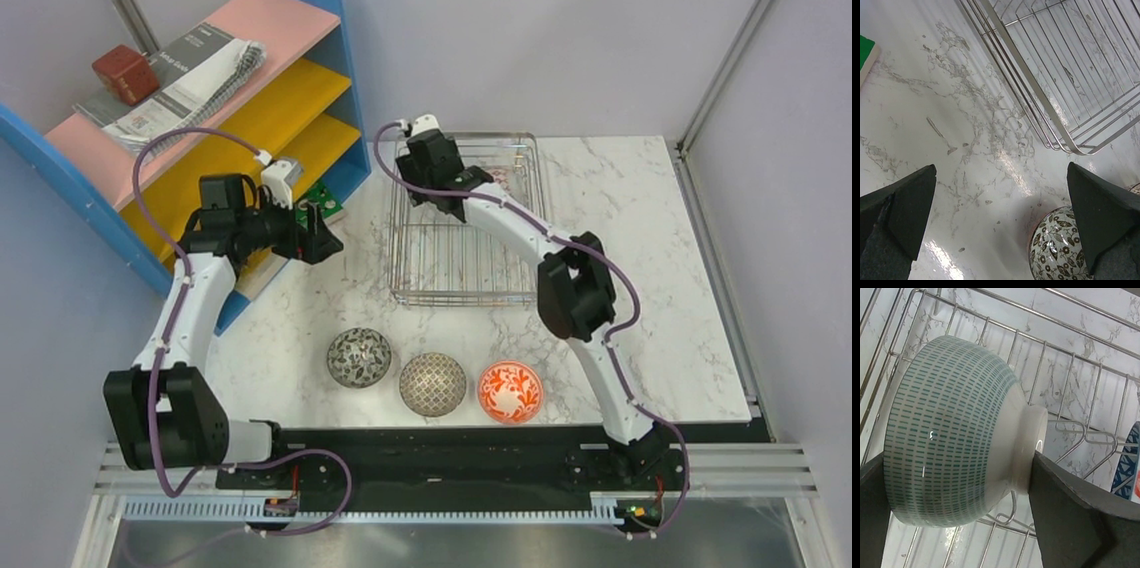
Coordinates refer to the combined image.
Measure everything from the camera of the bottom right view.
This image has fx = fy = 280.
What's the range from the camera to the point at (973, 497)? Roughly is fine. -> 0.12m.
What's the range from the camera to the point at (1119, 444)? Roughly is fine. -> 0.24m.
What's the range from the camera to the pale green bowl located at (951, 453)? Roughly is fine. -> 0.11m.
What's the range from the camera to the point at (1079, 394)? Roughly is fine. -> 0.30m.
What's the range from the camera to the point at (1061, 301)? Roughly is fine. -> 0.30m.
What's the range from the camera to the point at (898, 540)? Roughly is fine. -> 0.24m.
